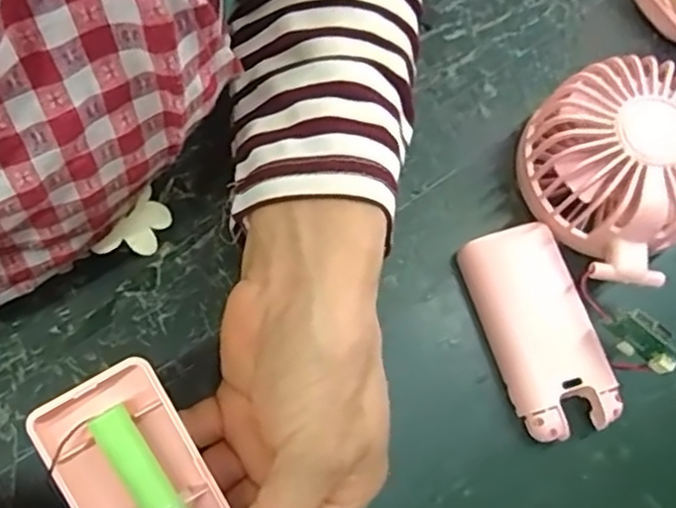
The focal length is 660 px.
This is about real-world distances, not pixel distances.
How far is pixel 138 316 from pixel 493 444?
0.558 ft

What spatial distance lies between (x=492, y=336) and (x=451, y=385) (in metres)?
0.029

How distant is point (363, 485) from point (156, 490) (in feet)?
0.232

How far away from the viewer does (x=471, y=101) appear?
1.155 feet

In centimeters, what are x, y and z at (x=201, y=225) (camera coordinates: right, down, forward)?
(-6.6, -1.3, 31.4)

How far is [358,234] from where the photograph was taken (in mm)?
230

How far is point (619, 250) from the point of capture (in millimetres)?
305

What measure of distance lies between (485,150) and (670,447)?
162 mm

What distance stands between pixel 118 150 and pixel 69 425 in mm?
94

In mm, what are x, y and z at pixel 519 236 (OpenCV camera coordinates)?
(84, -7, 321)

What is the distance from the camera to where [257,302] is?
22.8 centimetres

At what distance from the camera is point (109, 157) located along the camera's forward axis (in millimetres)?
215

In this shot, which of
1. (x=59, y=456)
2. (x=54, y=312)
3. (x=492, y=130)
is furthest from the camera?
(x=492, y=130)

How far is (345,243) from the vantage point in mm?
228

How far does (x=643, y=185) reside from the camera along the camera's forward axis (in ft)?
0.969

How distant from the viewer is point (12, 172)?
0.194m

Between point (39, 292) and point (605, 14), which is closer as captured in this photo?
point (39, 292)

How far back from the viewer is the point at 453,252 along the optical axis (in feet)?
1.073

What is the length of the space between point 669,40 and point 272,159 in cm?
23.9

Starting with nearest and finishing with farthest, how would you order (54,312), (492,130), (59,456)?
(59,456) < (54,312) < (492,130)

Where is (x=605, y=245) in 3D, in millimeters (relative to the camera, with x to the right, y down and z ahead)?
(118, -3, 309)

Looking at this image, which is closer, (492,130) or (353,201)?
(353,201)

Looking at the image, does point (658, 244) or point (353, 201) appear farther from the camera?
point (658, 244)
